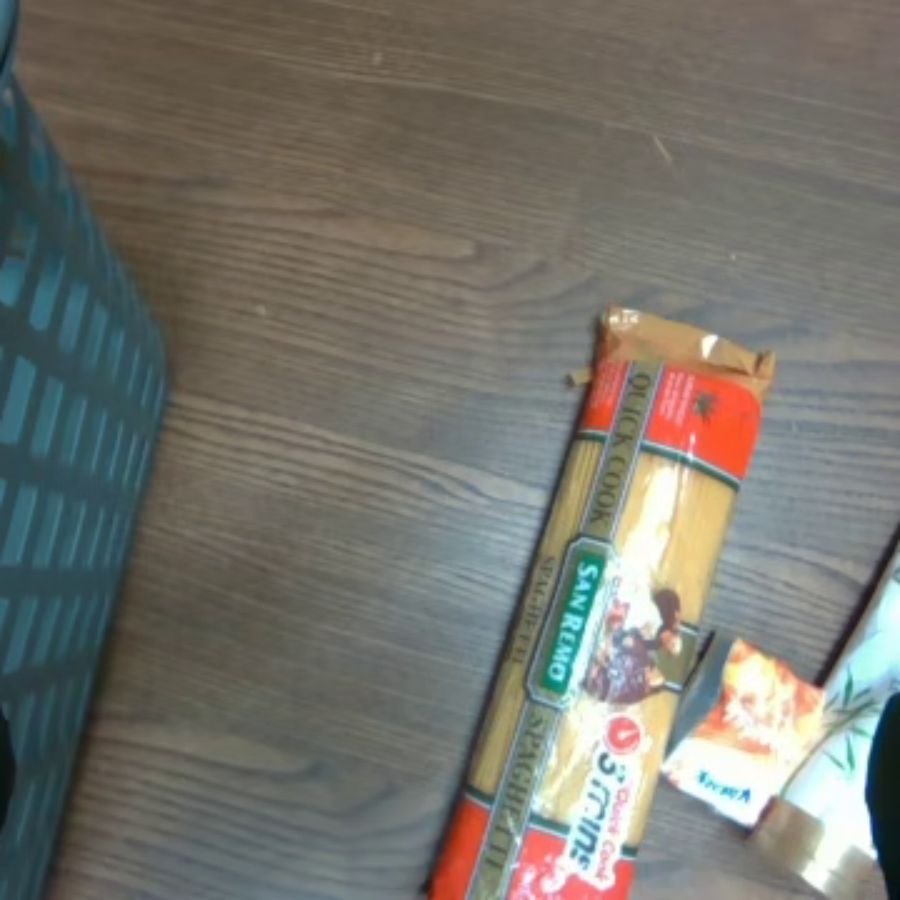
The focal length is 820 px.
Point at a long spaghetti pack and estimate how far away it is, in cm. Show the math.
Location: (601, 653)
Opposite edges: (520, 600), (695, 653)
Size in pixels = sqrt((695 - 520)^2 + (653 - 600)^2) = 183 px
True size: about 8.5 cm
Depth = focal length * true size / size in pixels = 820 * 8.5 / 183 = 38.1 cm
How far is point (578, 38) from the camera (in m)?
0.47
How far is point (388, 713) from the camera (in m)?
0.40
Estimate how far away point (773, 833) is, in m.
0.36
